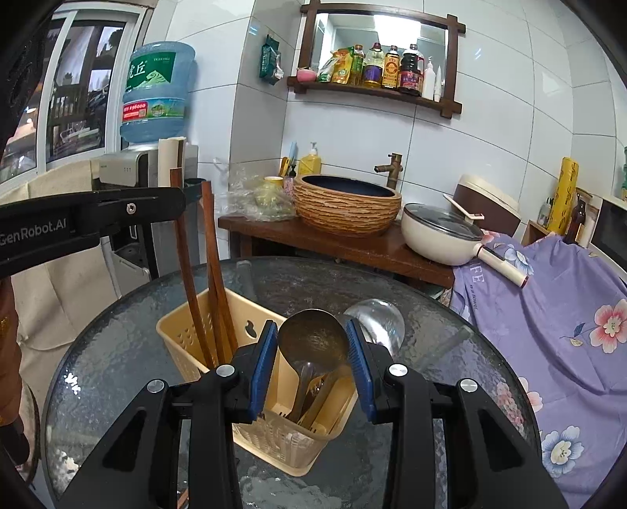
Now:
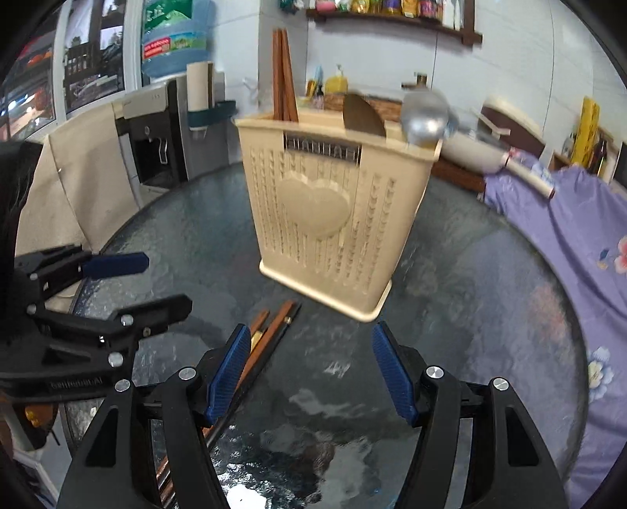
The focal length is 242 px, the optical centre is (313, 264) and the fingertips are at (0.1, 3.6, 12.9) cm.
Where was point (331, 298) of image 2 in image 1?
[267, 455]
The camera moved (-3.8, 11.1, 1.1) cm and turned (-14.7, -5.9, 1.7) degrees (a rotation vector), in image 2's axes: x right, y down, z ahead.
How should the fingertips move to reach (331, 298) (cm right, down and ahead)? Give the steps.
Same point in image 1: (267, 455)
Lens distortion: too large to triangulate
Depth by eye: about 21.8 cm
Right of the camera = (x - centre x) * depth / focal length = (331 - 313) * 21.8 / 242 = 1.6 cm
Down from the camera = (y - centre y) * depth / focal length = (298 - 264) * 21.8 / 242 = 3.1 cm
From the fingertips = (right, down, depth) - fingertips = (1.6, 3.1, 21.8) - (0.1, 3.6, 12.9) = (1.5, -0.5, 8.9) cm
Would the fingertips close on that exact spot? no
